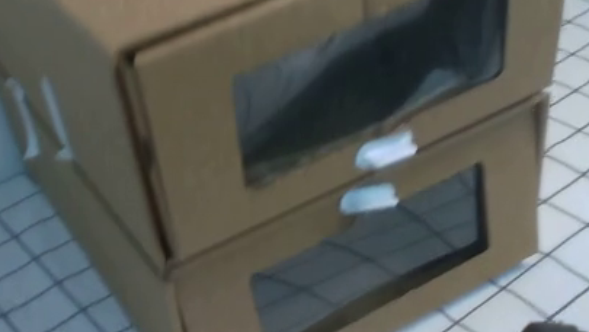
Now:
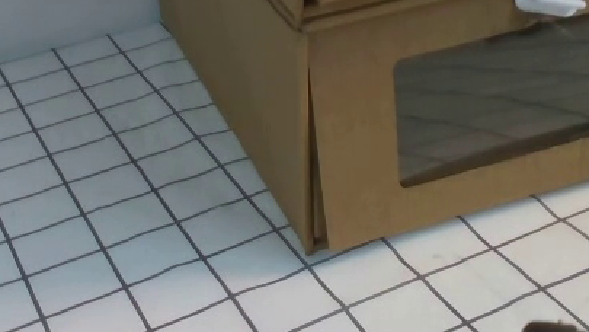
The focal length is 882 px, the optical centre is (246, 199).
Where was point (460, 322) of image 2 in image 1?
out of view
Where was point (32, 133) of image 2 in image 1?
out of view
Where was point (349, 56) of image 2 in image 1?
[210, 283]
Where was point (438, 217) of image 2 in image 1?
out of view
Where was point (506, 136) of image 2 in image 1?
[351, 299]
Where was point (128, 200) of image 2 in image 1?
out of view
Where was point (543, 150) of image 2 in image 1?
[383, 303]
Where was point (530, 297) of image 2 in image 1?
out of view
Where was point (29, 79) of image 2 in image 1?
out of view
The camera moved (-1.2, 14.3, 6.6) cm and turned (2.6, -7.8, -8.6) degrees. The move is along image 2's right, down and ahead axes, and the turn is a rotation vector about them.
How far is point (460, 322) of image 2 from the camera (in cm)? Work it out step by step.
In image 1: out of view, so can't triangulate
Estimated depth ≈ 45.5 cm
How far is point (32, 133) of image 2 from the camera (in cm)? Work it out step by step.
In image 1: out of view, so can't triangulate
Estimated depth ≈ 64.1 cm
